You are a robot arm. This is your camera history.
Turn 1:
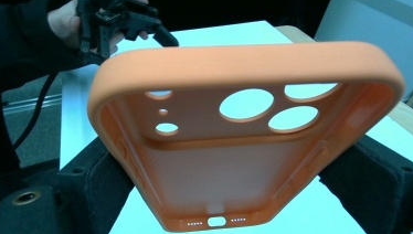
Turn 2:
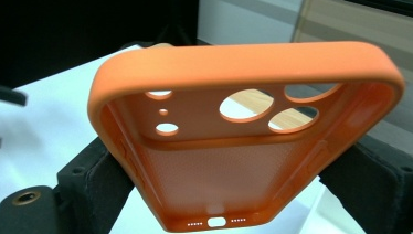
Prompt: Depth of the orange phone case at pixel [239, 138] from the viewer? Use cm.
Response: 7.8 centimeters

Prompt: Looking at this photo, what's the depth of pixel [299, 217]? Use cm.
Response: 32.4 centimeters

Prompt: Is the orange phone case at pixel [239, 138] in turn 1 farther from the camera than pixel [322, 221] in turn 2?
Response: nope

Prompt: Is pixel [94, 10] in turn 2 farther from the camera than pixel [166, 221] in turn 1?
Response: yep

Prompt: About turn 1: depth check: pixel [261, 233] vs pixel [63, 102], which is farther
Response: pixel [63, 102]

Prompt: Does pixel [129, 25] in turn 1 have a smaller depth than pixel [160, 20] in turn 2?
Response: yep

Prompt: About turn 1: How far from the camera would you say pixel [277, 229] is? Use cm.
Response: 25.8 centimeters

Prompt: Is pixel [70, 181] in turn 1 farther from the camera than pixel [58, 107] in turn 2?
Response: nope

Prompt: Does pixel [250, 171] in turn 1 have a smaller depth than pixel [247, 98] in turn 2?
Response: yep

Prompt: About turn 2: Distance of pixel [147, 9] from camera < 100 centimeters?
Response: nope

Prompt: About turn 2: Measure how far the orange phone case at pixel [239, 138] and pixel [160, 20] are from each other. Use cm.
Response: 152.9 centimeters

